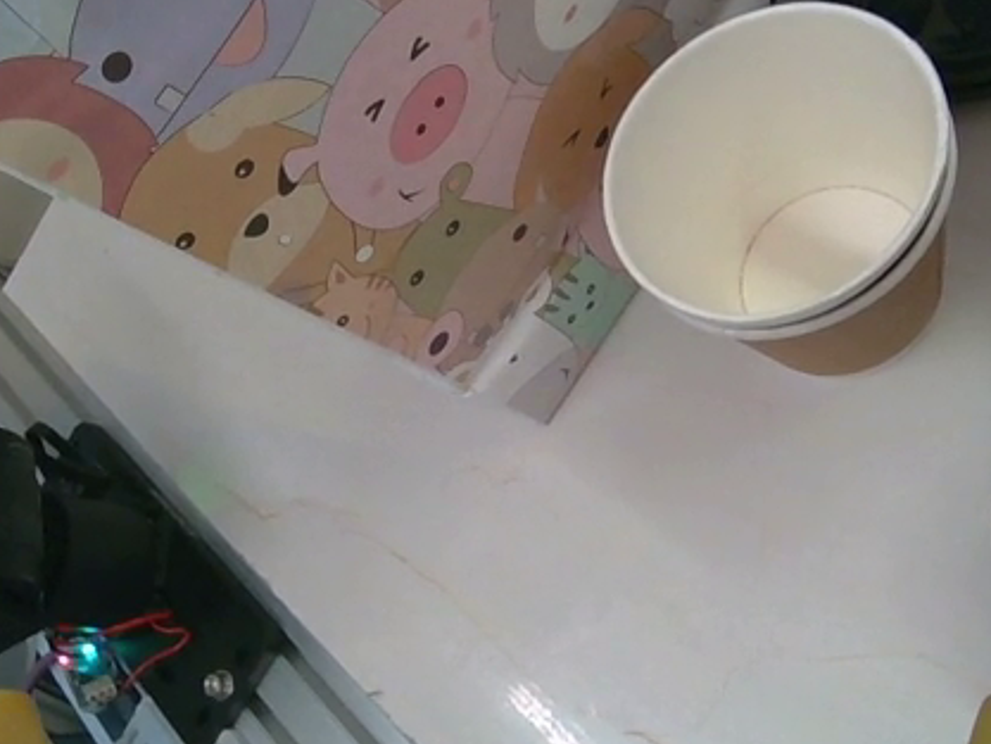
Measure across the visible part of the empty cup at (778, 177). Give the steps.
Actual size: about 9.0 cm
Edges: (757, 347), (801, 3)
Size in the image = sqrt((801 - 757)^2 + (347 - 3)^2) = 347 px
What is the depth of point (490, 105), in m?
0.246
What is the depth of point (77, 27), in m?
0.166
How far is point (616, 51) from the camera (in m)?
0.272
